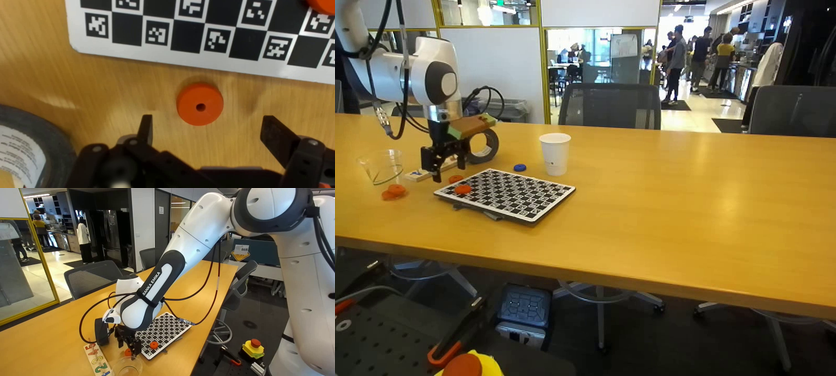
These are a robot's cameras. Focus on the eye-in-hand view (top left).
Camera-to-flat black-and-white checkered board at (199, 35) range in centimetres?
13.4
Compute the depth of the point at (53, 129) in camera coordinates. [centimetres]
17.2
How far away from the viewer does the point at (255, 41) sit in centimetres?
13.4
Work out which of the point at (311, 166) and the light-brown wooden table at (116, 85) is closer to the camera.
point at (311, 166)
